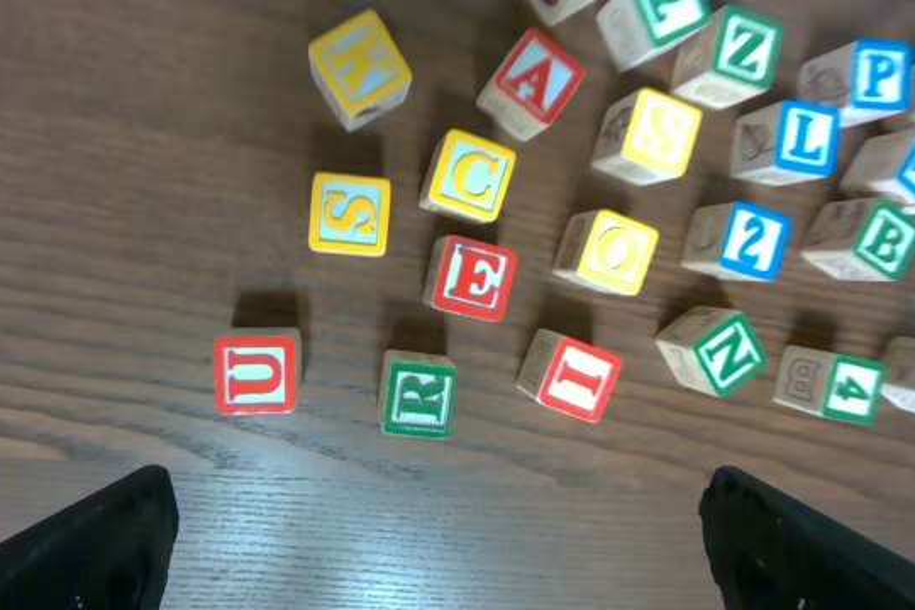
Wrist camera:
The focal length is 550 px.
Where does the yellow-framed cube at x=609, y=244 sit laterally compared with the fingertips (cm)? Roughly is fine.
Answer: Right: 7 centimeters.
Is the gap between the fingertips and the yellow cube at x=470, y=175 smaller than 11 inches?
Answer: Yes.
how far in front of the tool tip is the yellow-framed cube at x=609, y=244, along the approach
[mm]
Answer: 148 millimeters.
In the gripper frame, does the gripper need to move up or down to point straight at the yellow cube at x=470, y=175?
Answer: Up.
